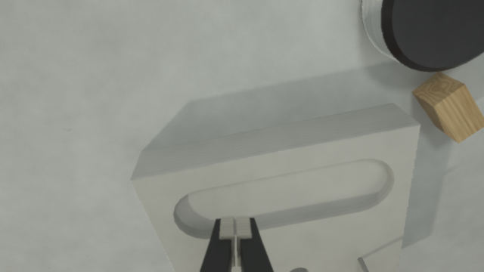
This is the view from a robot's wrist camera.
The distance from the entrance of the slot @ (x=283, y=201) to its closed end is 9mm.
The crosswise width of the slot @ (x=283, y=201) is 54mm.
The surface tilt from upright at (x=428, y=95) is 0°.
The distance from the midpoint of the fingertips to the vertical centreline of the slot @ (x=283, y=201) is 47mm.
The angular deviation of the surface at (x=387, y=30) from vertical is 45°.
